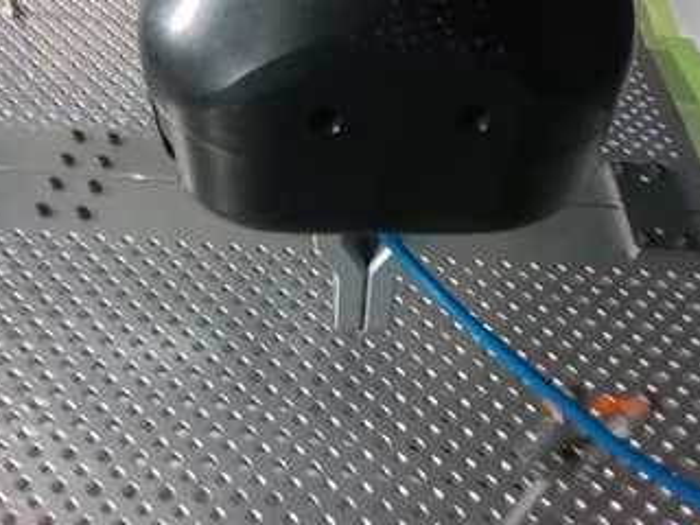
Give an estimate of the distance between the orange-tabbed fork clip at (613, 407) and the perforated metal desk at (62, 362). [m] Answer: 0.347 m
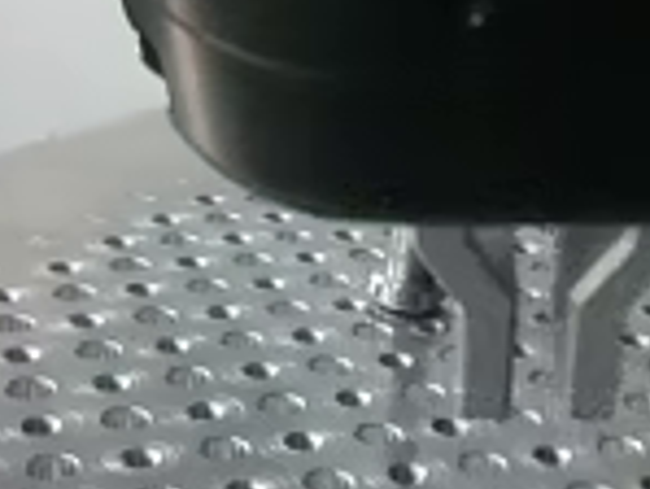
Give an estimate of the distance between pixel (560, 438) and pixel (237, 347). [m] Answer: 0.068 m
